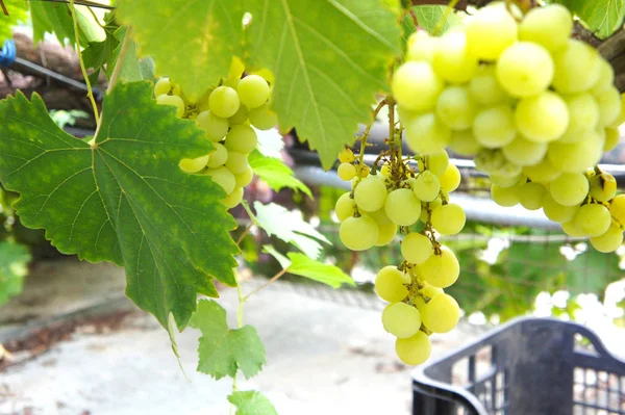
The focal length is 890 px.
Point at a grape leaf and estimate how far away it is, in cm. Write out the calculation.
Pixel: (225, 343)
Opposite edges: (197, 311), (253, 374)
Size in the image = sqrt((253 - 197)^2 + (374 - 311)^2) = 84 px
Actual size ≈ 6.5 cm
Distance = focal length * actual size / size in the image = 890 * 6.5 / 84 = 68.9 cm
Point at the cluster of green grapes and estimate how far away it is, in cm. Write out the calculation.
Pixel: (419, 243)
Opposite edges: (390, 141), (427, 358)
Size in the image = sqrt((427 - 390)^2 + (358 - 141)^2) = 220 px
Actual size ≈ 11.1 cm
Distance = focal length * actual size / size in the image = 890 * 11.1 / 220 = 44.9 cm
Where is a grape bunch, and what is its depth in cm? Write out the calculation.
Pixel: (225, 126)
Opposite edges: (232, 207), (233, 60)
Size in the image = sqrt((233 - 232)^2 + (207 - 60)^2) = 147 px
Actual size ≈ 8.0 cm
Distance = focal length * actual size / size in the image = 890 * 8.0 / 147 = 48.4 cm
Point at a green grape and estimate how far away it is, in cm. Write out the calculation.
Pixel: (524, 69)
Opposite edges: (497, 78), (552, 60)
Size in the image = sqrt((552 - 497)^2 + (78 - 60)^2) = 58 px
Actual size ≈ 2.1 cm
Distance = focal length * actual size / size in the image = 890 * 2.1 / 58 = 32.2 cm
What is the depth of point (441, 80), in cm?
34.8
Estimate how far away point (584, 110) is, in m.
0.339
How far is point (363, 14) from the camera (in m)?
0.386
